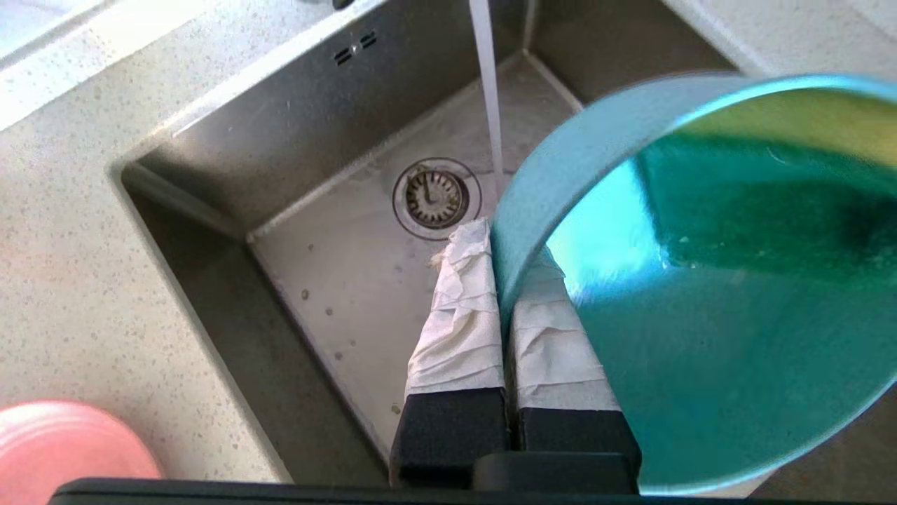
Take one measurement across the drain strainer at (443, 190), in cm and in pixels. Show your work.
Real size ≈ 11.4 cm
Opposite edges: (399, 222), (470, 172)
Apparent size = √((470 − 399)² + (222 − 172)²) = 87 px
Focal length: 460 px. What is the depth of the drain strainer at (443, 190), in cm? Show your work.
Depth = focal length × real size / apparent size = 460 × 11.4 / 87 = 60.3 cm
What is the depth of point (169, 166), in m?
0.431
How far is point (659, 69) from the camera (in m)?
0.483
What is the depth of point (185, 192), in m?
0.469
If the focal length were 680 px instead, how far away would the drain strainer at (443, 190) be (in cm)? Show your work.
Depth = focal length × real size / apparent size = 680 × 11.4 / 87 = 89.1 cm
